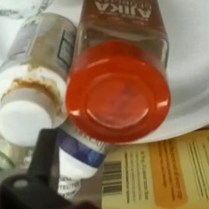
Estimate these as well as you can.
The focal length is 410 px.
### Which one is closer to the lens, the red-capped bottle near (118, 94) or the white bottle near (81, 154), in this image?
The red-capped bottle.

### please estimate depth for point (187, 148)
0.29 m.

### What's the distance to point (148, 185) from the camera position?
0.27 m.

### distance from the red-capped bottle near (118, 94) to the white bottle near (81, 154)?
0.08 m.

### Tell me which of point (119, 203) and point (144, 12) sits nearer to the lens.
Point (144, 12).

